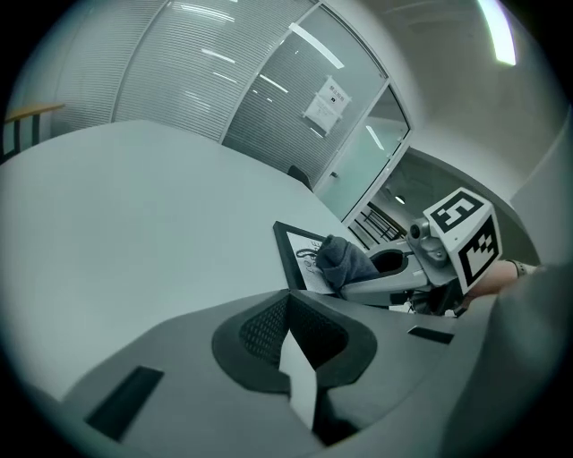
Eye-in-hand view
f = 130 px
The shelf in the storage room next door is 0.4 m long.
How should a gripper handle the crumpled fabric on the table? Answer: Pinch a raised fold of the fabric gently and lift it straight up.
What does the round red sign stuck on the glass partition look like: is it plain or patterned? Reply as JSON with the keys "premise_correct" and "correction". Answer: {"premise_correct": false, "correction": "The sign on the glass is a white rectangular sheet, not a round red one."}
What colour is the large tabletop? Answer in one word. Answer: White
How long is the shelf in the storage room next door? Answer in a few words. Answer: 0.4 m
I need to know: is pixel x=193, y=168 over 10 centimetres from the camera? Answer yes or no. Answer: Yes
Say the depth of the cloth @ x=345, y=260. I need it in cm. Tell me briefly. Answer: Seen from the camera, the cloth @ x=345, y=260 lies at a depth of 14.0 centimetres.
